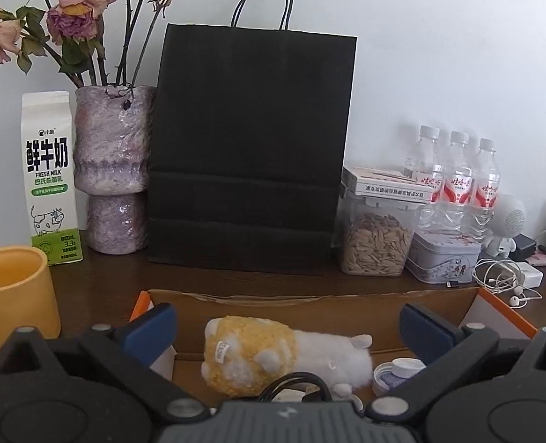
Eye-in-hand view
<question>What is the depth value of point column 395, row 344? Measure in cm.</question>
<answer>That's 32 cm.</answer>
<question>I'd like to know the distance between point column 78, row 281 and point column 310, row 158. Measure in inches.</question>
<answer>Close to 13 in.</answer>
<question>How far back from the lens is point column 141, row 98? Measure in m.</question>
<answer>Roughly 0.42 m from the viewpoint.</answer>
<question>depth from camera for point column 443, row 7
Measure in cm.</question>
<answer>I'd say 47 cm.</answer>
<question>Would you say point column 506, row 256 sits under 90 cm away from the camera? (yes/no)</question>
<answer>Yes</answer>
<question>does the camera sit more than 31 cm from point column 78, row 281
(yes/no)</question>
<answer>Yes</answer>
